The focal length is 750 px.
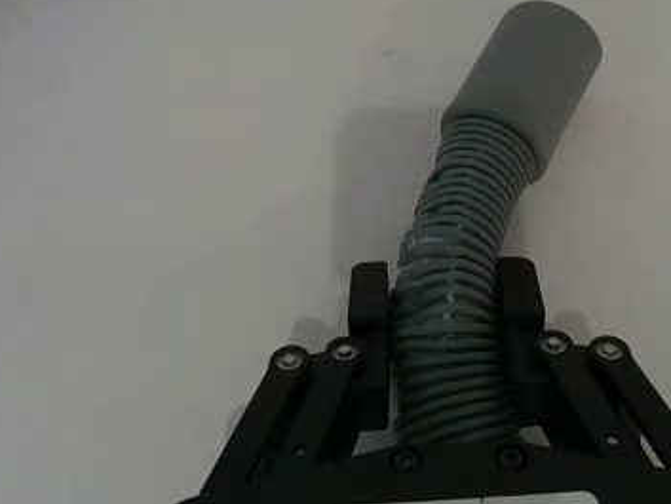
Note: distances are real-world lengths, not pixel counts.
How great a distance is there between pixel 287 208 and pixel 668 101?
0.343 feet

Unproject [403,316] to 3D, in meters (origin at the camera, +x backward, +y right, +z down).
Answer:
(-0.160, 0.015, 0.014)

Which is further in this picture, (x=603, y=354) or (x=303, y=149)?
(x=303, y=149)

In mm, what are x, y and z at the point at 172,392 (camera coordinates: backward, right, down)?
(-181, -37, 32)

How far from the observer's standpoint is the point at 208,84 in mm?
213

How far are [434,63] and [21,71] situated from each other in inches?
4.69

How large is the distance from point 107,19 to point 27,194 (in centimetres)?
5.9

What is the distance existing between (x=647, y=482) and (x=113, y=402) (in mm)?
121

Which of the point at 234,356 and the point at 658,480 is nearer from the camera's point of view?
the point at 658,480

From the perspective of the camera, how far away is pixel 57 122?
0.214 metres

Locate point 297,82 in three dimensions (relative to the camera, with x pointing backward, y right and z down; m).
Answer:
(-0.209, -0.010, -0.047)

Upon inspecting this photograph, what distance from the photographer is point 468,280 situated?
0.522ft

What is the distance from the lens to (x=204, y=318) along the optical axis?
0.187m

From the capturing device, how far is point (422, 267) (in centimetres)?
16.2

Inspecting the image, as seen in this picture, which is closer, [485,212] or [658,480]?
[658,480]

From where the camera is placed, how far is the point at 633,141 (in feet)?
0.610

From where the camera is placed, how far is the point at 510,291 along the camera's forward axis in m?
0.158

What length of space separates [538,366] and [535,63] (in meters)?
0.073

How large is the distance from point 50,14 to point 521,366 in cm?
17.5

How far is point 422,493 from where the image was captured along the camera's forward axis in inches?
4.51

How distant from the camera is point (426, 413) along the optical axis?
152mm
